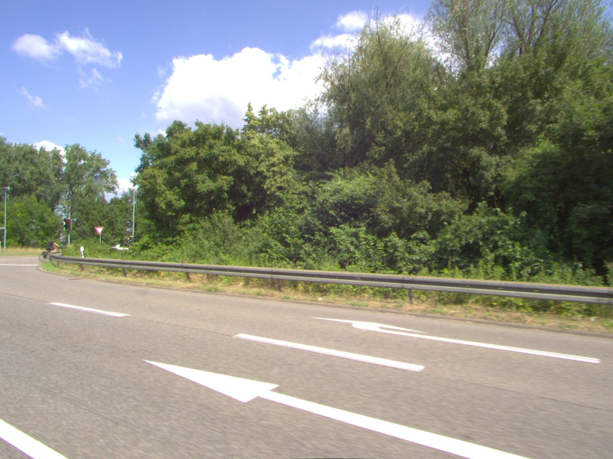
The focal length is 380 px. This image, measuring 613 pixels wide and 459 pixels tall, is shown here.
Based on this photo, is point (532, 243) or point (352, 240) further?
point (352, 240)

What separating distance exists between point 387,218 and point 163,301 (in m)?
7.68

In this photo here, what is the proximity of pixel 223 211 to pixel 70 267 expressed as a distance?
1047 cm

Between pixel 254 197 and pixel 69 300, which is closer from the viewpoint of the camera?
pixel 69 300

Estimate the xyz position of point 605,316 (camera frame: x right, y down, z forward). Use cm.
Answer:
(606, 171, 722)

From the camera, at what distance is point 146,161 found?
34.8 meters

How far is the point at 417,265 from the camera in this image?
11900mm

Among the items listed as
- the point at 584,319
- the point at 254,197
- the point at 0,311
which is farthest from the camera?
the point at 254,197

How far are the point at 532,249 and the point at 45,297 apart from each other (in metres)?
13.3

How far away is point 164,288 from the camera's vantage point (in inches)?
505

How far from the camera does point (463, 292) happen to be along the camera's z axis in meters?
8.01

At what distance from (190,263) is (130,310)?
7648 millimetres

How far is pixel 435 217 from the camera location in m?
12.9

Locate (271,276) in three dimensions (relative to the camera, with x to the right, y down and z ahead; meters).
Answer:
(-1.00, 1.32, 11.07)

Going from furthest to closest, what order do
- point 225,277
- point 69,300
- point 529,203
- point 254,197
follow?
point 254,197, point 225,277, point 529,203, point 69,300

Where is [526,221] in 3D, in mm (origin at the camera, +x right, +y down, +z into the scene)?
(6471, -238, 10660)

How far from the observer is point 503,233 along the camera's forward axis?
10.7 metres

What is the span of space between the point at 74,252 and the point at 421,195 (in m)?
19.4

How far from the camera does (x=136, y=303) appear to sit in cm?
945

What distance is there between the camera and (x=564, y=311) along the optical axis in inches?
299

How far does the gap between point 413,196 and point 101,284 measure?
11931 mm

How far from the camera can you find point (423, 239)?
13.2 m

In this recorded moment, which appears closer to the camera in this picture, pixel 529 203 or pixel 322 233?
pixel 529 203
